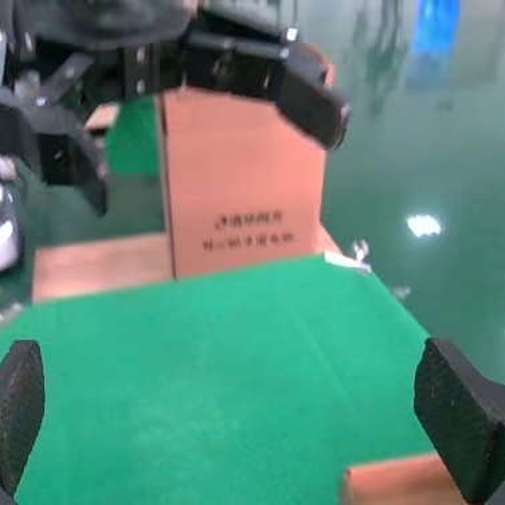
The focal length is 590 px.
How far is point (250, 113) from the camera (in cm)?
130.2
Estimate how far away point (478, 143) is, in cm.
253.6
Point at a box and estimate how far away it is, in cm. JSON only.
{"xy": [245, 164], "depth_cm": 138.4}
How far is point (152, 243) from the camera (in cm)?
209.3
